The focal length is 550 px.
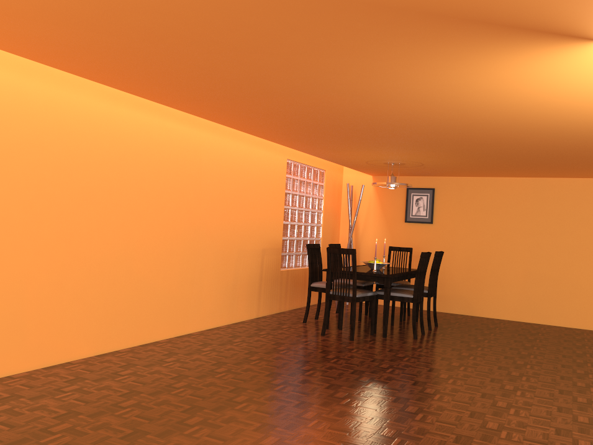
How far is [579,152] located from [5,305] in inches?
173

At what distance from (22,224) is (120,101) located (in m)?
1.13

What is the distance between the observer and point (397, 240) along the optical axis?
724cm

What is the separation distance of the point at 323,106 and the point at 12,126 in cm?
181

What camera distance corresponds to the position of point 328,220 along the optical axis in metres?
7.23

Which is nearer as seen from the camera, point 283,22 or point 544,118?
point 283,22

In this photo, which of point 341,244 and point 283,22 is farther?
point 341,244

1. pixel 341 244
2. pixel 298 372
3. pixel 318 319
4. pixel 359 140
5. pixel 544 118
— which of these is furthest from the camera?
pixel 341 244

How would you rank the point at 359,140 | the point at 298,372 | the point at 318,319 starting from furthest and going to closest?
the point at 318,319 → the point at 359,140 → the point at 298,372

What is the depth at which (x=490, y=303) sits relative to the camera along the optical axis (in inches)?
264

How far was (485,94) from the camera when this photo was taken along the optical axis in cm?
290

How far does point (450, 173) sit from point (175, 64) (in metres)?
4.62

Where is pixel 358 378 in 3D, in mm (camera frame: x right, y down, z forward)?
(405, 1016, 3591)

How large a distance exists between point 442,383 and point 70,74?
309 centimetres

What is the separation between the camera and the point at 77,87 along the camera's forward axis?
3522 millimetres

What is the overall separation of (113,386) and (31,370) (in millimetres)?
603

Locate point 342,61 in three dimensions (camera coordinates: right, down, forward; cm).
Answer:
(21, -72, 248)

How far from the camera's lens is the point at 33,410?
2.65 metres

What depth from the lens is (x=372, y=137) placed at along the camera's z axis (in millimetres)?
4415

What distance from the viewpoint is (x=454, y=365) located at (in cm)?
410

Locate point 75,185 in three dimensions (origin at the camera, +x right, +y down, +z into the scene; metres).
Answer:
(-1.43, -0.24, 3.54)

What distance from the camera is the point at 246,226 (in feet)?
17.8

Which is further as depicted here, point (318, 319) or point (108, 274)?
point (318, 319)
